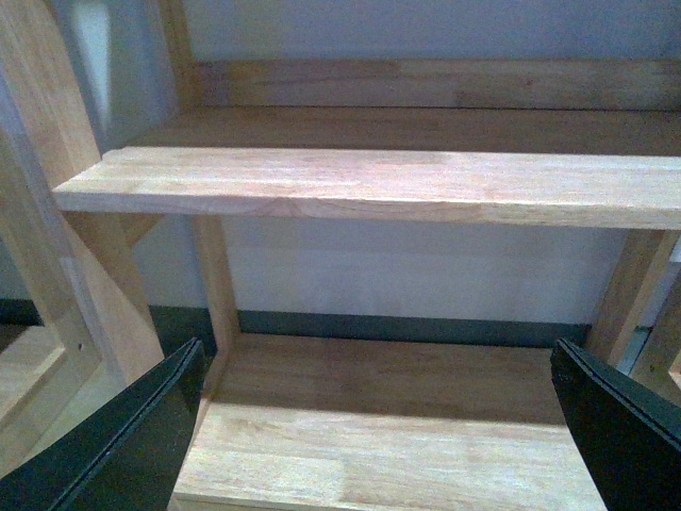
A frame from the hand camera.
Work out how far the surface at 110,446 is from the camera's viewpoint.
About 6.7 cm from the camera.
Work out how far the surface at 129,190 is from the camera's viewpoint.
About 30.8 cm from the camera.
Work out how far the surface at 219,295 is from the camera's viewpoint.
About 69.4 cm from the camera.
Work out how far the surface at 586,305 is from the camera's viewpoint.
About 67.1 cm from the camera.
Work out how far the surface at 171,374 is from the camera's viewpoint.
About 8.6 cm from the camera.
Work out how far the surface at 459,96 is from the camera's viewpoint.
About 50.8 cm from the camera.
